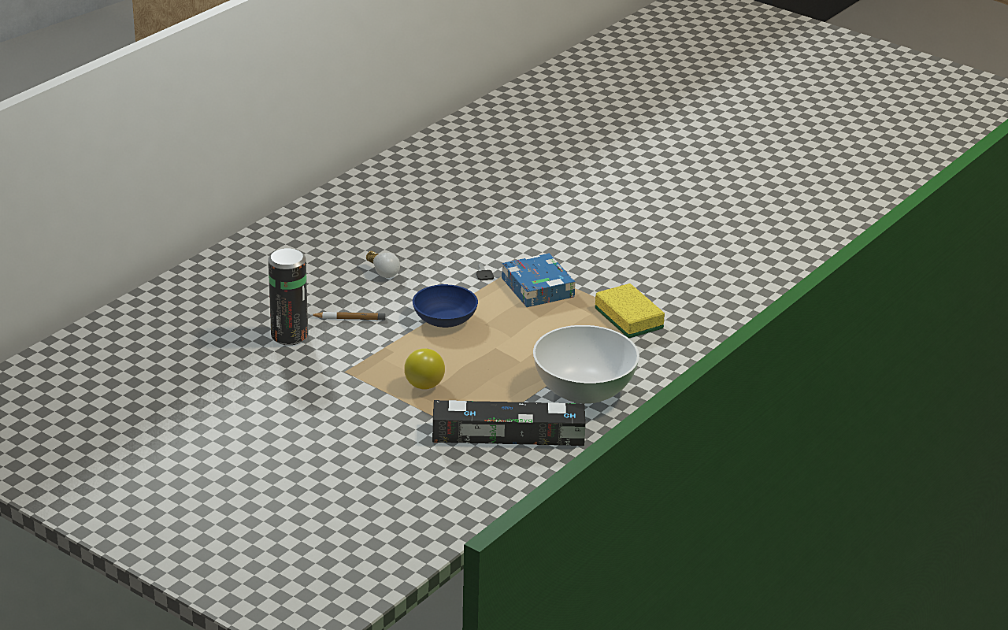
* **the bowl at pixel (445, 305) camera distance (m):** 3.09
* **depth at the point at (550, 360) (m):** 2.93
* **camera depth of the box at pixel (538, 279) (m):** 3.11
